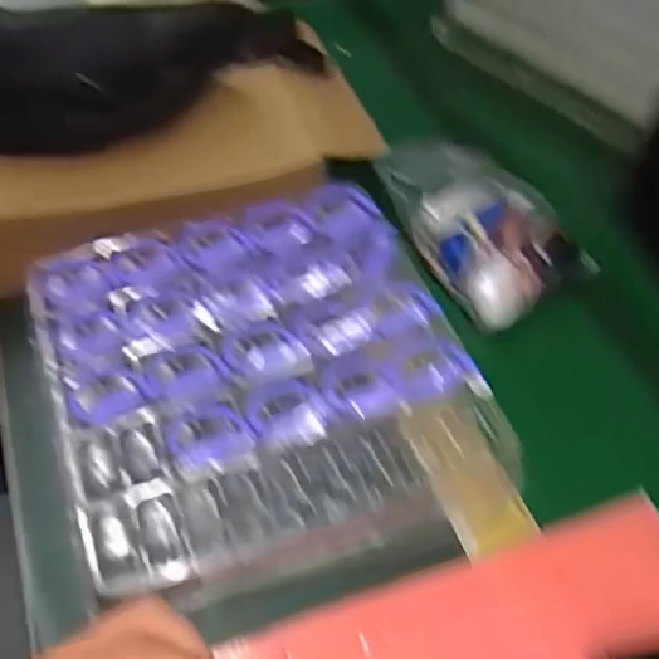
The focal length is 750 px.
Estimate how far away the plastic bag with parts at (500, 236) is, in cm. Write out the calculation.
Edges: (401, 143), (530, 311)
True size ≈ 17.0 cm
Apparent size = sqrt((530 - 401)^2 + (311 - 143)^2) = 212 px
Depth = focal length * true size / apparent size = 750 * 17.0 / 212 = 60.1 cm
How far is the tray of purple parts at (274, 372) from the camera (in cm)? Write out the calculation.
Edges: (72, 507), (493, 393)
True size ≈ 28.0 cm
Apparent size = sqrt((493 - 72)^2 + (507 - 393)^2) = 436 px
Depth = focal length * true size / apparent size = 750 * 28.0 / 436 = 48.2 cm
